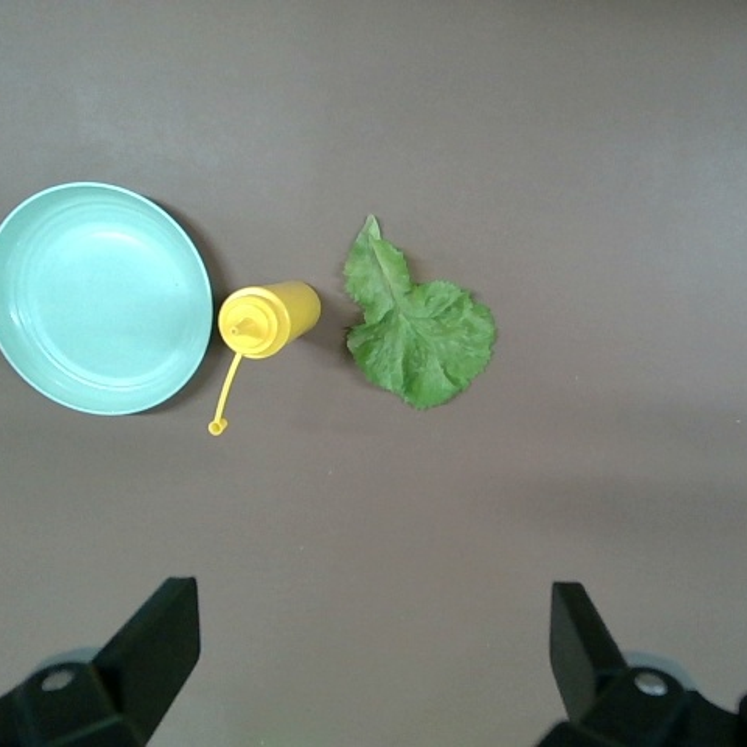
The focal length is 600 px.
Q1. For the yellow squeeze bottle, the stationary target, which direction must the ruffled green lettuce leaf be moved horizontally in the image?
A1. left

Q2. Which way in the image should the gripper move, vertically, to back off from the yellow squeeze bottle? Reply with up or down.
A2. down

